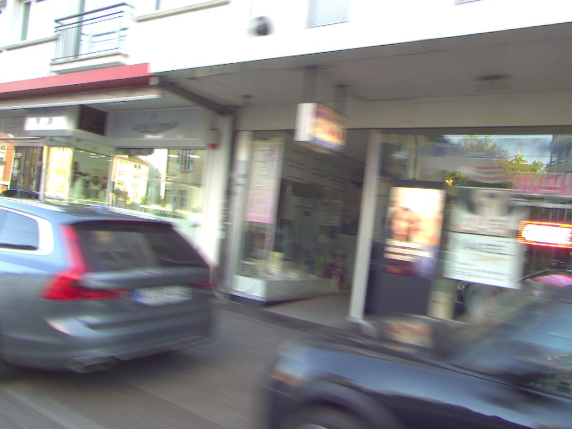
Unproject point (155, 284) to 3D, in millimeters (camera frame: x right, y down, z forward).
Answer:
(-1054, 554, 3847)

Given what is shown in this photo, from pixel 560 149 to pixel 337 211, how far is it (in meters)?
7.31

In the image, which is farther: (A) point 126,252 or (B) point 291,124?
(B) point 291,124

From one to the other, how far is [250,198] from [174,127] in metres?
2.24

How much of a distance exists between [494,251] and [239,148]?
4718 mm

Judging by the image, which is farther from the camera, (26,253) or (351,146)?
(351,146)

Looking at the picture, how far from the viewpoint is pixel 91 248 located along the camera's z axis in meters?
3.75

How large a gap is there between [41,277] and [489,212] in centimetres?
496

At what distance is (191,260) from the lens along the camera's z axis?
4359 millimetres

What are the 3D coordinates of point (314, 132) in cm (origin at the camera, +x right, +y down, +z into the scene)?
(36, -97, 572)

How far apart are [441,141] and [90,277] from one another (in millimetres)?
5293

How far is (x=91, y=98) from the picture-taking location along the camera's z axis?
882cm

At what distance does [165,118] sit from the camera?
9.41 m

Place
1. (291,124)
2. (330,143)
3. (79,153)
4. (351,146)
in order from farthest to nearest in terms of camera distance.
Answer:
(79,153)
(351,146)
(291,124)
(330,143)

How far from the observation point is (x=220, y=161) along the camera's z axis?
8696mm

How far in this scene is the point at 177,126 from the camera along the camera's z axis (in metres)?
9.21

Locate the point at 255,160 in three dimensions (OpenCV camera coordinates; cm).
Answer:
(-51, -91, 824)

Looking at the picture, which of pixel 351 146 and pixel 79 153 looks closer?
pixel 351 146

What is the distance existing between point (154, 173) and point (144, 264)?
33.1ft

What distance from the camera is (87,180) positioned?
13.0m

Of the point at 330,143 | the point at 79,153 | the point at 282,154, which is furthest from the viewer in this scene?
the point at 79,153

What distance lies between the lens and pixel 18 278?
3.69 metres

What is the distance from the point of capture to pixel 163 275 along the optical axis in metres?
3.93
